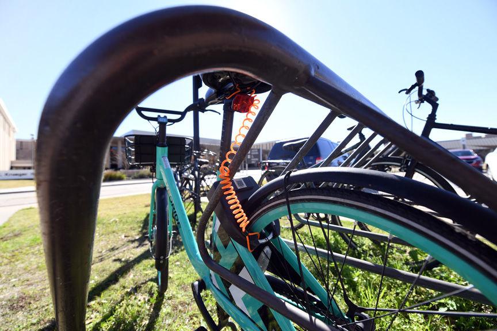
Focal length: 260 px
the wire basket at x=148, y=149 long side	38 cm.
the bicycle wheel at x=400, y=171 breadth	67 cm.
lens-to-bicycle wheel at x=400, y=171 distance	151 cm.
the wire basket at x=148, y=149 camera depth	146 cm.
